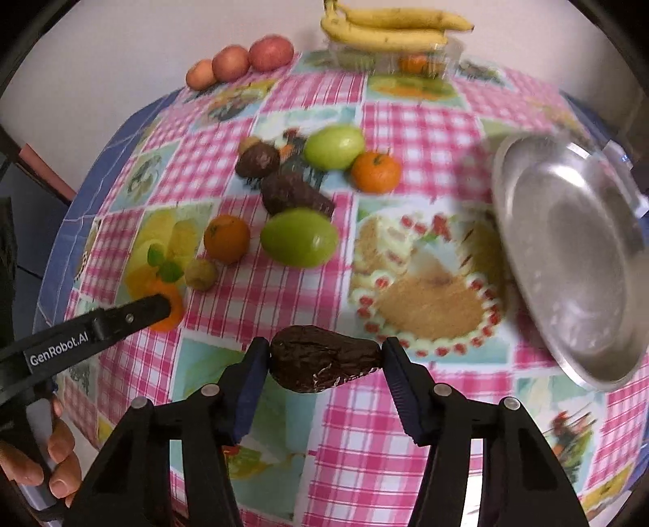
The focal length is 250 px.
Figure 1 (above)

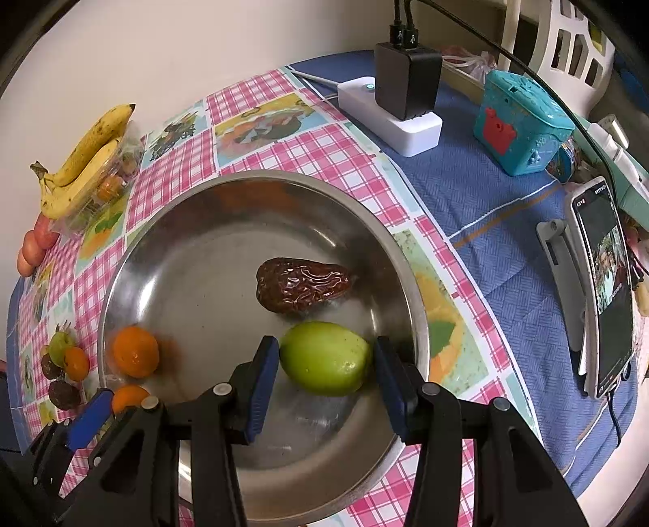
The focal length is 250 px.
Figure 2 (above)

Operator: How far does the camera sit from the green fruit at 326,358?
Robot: 10.9 cm from the camera.
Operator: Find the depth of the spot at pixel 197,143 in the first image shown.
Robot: 25.9 cm, roughly.
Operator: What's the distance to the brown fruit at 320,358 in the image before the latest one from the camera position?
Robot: The brown fruit at 320,358 in the image before the latest one sits about 11.0 cm away.
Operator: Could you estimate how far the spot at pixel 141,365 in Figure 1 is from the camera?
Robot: The depth is 17.0 cm.
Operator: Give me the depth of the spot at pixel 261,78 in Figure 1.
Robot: It's roughly 30.3 cm from the lens.
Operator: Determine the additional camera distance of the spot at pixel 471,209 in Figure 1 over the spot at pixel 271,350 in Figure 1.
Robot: 4.8 cm more distance.
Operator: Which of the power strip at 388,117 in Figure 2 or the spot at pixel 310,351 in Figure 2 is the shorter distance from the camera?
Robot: Pretty sure it's the spot at pixel 310,351 in Figure 2.
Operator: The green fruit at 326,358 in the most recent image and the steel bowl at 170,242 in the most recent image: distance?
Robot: Roughly 15.7 cm.
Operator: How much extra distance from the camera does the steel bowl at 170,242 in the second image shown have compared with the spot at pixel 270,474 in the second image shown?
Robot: Roughly 5.5 cm farther from the camera.
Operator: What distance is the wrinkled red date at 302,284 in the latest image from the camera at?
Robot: About 13.6 cm from the camera.
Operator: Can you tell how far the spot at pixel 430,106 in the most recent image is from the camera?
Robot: The spot at pixel 430,106 in the most recent image sits about 16.3 cm away.
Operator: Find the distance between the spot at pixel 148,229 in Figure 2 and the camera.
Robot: 16.2 cm.
